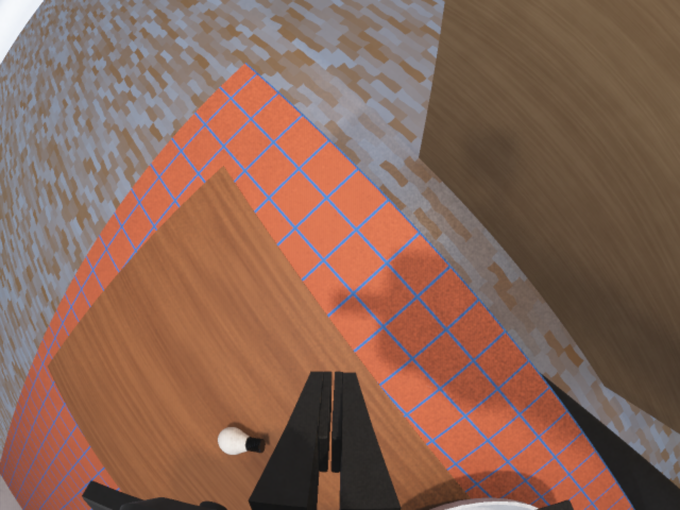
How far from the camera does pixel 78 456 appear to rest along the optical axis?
27.4cm

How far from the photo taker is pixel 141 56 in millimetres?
1376

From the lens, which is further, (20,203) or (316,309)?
(20,203)

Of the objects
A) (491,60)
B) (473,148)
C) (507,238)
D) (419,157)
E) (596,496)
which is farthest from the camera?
(419,157)

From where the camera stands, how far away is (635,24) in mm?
159

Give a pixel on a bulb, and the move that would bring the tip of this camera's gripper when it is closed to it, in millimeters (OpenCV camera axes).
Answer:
(239, 442), offset (-73, 99, 117)

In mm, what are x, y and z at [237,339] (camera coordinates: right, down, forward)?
(-76, 63, 234)

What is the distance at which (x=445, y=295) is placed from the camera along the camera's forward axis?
0.691 ft

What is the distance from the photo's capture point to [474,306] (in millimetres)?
207

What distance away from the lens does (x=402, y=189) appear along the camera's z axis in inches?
44.75

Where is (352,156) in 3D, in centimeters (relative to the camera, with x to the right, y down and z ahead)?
(4.4, -35.6, 116.9)

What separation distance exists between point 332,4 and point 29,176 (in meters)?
2.233

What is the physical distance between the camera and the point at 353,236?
222 millimetres

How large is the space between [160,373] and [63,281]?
6.093 feet

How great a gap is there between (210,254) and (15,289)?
2.597 meters

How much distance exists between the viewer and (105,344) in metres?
0.259

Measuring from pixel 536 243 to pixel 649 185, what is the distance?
515 mm

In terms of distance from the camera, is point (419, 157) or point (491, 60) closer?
point (491, 60)
